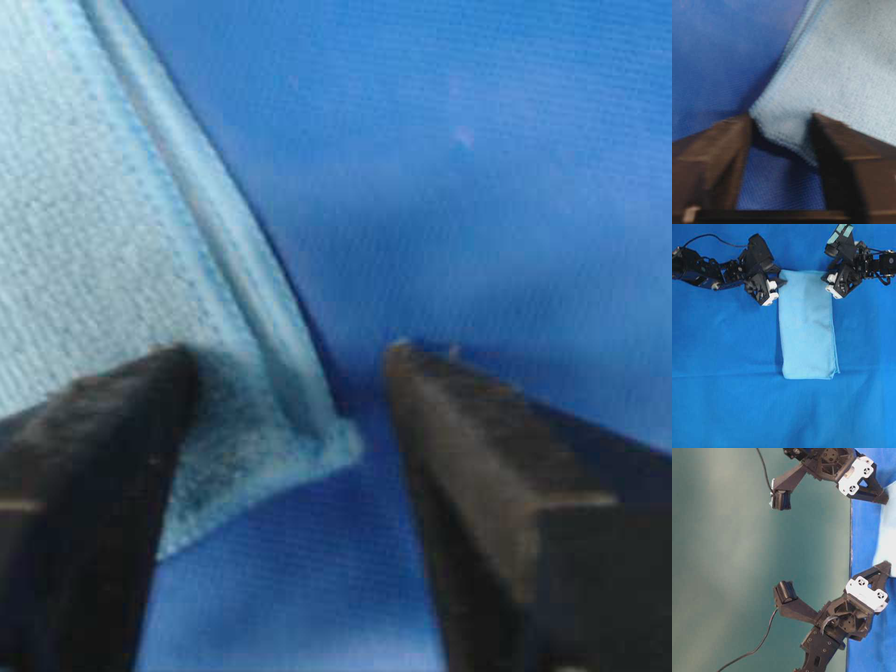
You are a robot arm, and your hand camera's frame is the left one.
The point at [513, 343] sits 16 centimetres from the camera.
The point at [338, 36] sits 16 centimetres from the camera.
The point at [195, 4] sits 16 centimetres from the camera.
